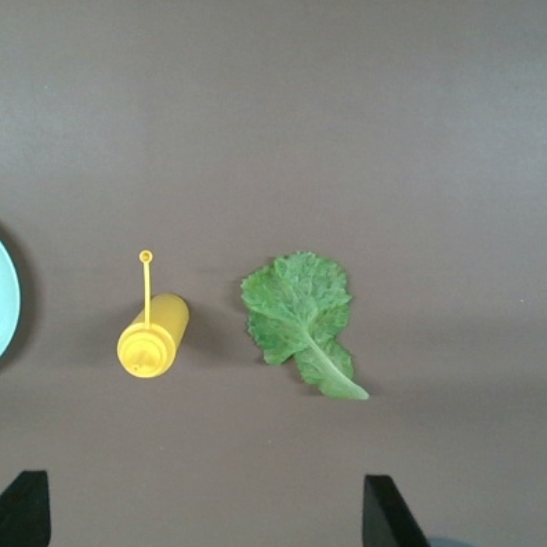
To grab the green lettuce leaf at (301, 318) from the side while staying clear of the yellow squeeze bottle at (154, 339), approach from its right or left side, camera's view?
right
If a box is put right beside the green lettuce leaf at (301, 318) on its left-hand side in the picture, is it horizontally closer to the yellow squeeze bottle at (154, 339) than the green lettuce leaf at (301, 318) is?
yes
